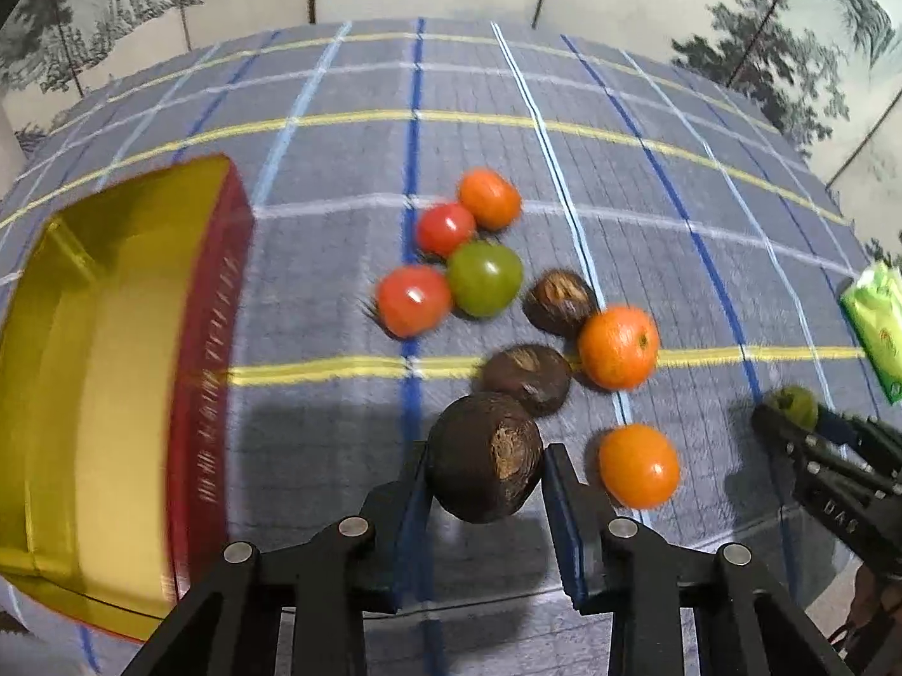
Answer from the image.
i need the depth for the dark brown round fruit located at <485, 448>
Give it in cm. 10.2 cm.
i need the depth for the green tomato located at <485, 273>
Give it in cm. 17.3 cm.
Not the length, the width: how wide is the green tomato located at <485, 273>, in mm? 35 mm.
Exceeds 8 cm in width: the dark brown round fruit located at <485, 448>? No.
